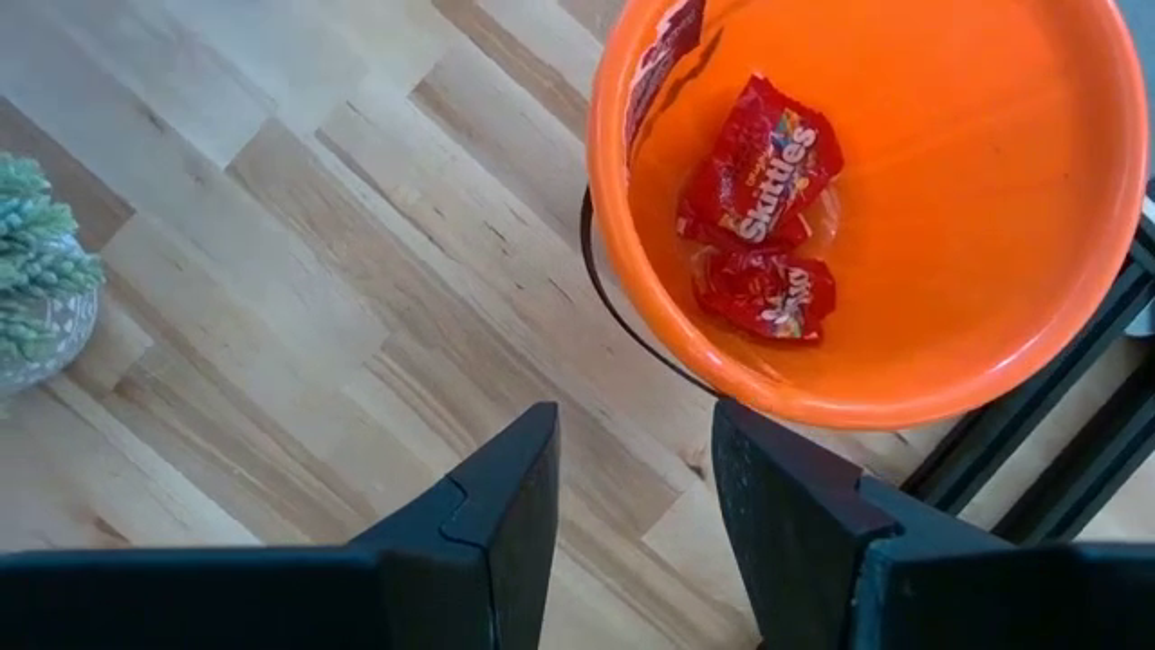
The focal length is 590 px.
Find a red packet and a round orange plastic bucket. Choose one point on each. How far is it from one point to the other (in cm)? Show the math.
Red packet: pixel (771, 165), depth ≈ 27.7 cm
Round orange plastic bucket: pixel (977, 92), depth ≈ 21.2 cm
Difference across the image ≈ 5.6 cm
Depth difference = 27.7 - 21.2 = 6.5 cm
Straight-line distance = sqrt(difference across the image^2 + depth difference^2) = sqrt(5.6^2 + 6.5^2) = 8.6 cm
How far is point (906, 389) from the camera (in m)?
0.180
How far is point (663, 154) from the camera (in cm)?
28.3
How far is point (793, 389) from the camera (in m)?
0.175
